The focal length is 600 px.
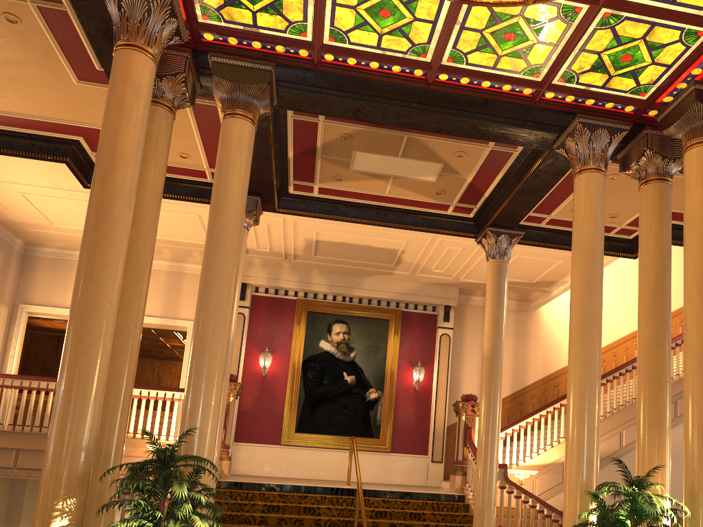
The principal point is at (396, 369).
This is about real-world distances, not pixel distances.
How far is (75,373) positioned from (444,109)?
474 cm

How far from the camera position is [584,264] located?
656 centimetres

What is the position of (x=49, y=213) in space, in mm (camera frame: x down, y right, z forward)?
(-3019, -6787, 11543)

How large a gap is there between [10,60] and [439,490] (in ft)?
30.2

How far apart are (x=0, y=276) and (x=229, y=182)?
9430 mm

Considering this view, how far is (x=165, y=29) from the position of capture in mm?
5379

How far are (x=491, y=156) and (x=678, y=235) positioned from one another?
13.0 feet

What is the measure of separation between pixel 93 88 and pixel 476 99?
4626 millimetres

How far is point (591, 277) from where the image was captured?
6.52 meters

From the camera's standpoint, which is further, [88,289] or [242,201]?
[242,201]

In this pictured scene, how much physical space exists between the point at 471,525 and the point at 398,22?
23.0ft

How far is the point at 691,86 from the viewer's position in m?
5.97

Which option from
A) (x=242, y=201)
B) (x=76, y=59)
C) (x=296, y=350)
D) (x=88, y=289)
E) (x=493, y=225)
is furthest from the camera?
(x=296, y=350)

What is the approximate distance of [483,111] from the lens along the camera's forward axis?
6.85 meters

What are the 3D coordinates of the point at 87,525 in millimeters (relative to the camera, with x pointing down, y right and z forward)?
(1385, -2749, 5314)

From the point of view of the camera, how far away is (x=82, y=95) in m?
7.39

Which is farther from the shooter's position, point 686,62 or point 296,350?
point 296,350

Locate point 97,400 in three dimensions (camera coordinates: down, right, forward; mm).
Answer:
(246, -2419, 4798)

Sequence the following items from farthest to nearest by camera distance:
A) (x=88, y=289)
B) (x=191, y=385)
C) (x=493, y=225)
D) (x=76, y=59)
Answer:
(x=493, y=225) > (x=76, y=59) > (x=191, y=385) > (x=88, y=289)

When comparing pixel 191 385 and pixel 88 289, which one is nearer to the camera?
pixel 88 289

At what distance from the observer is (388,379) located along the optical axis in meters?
14.2

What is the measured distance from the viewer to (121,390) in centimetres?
557

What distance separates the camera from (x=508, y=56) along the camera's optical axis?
20.3 feet
